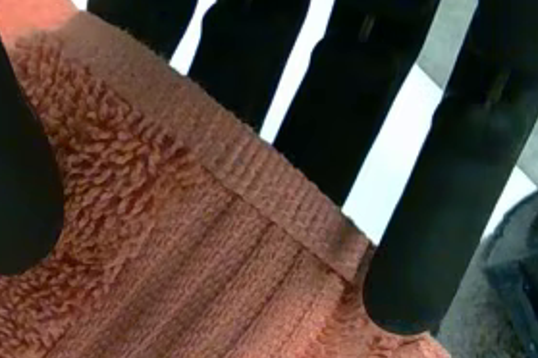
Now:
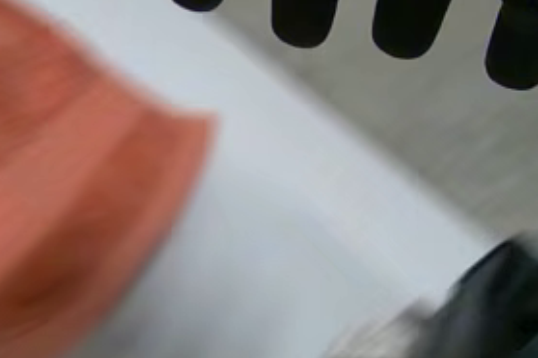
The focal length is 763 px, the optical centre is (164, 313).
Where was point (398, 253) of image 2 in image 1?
hidden
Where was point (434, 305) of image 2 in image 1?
[485, 233]
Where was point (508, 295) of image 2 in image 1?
out of view
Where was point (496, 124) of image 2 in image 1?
out of view
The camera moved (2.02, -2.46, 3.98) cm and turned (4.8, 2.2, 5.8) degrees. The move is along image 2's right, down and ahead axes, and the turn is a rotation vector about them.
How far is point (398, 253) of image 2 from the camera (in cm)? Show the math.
Same point in image 1: hidden, so can't triangulate
Depth ~ 49.4 cm
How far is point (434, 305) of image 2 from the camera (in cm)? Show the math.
Same point in image 1: (485, 233)
Lens distortion: small
With the camera's turn undone = (485, 233) rotated by (-4.8, -2.2, -5.8) degrees = (443, 268)
Disparity in y = 268 - 305 = -37 px
Pixels from centre = 268 - 313 = -45 px
Depth = (focal length * move down - pixels from centre * move ahead) / disparity = (763 * (-2.46) - (-45) * 3.98) / (-37) = (-1876.98 - (-179.1)) / (-37) = -1697.88 / (-37) = 45.9 cm
